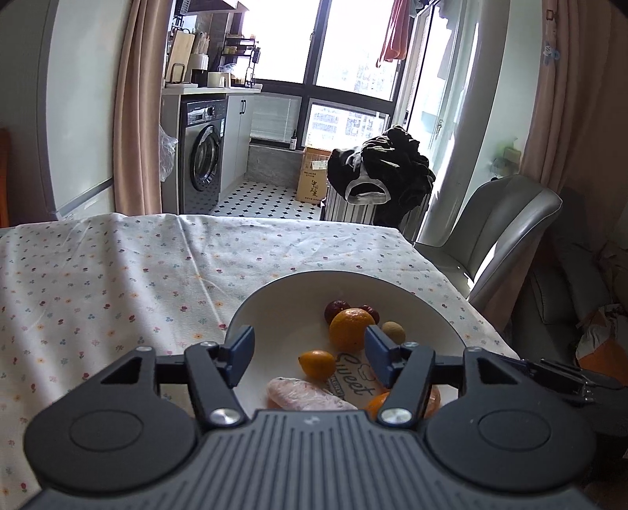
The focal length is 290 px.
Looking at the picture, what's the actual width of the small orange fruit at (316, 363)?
28 mm
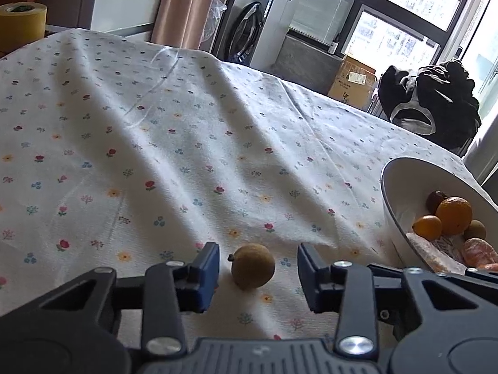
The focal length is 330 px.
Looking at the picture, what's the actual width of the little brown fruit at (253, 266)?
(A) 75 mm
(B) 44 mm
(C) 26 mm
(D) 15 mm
(C) 26 mm
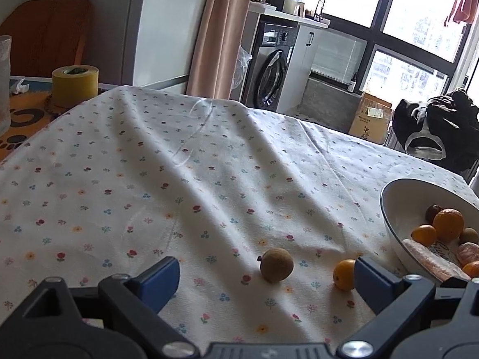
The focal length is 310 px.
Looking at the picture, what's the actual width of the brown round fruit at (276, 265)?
26 mm
